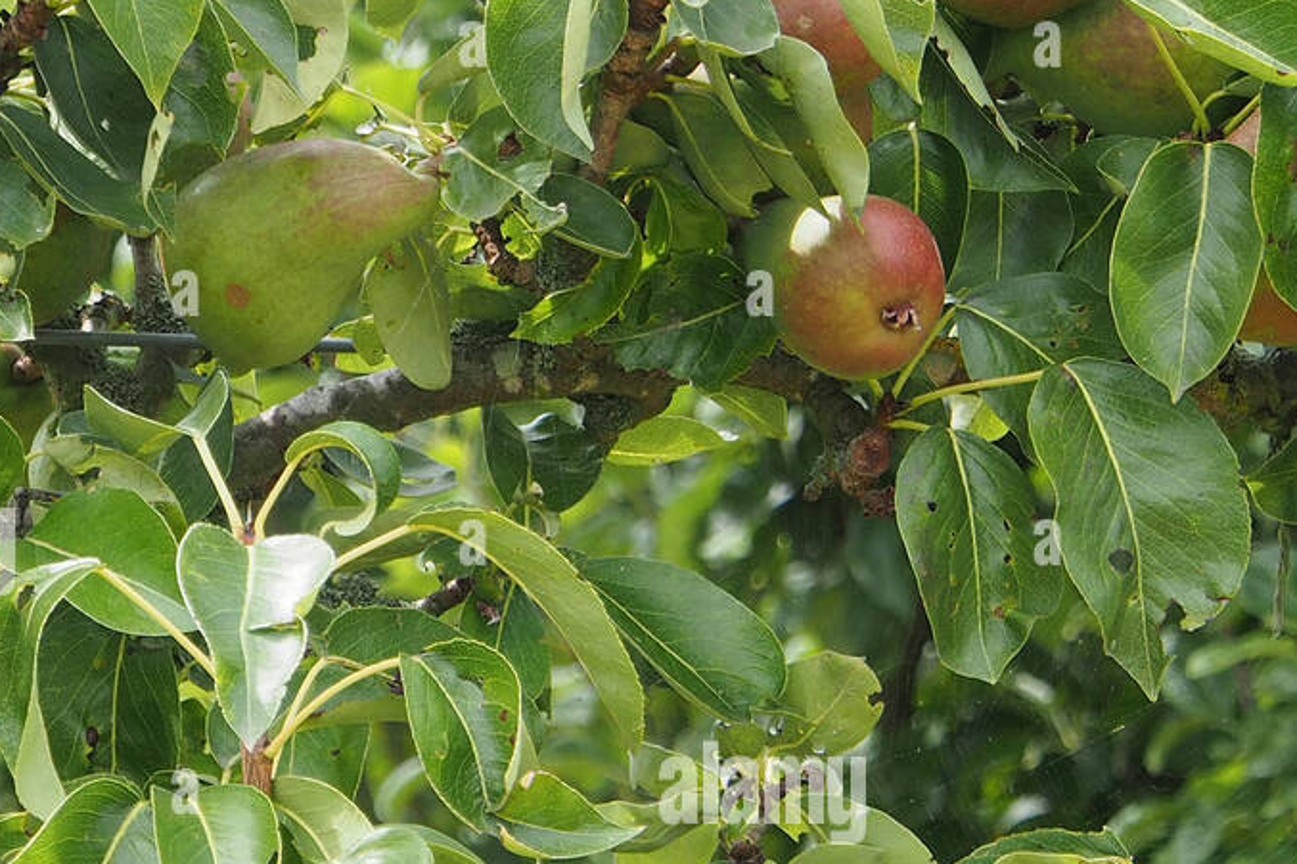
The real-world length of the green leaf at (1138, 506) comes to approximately 0.3 ft.
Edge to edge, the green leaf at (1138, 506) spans 0.2 ft.
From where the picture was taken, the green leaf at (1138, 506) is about 4.3 ft away.
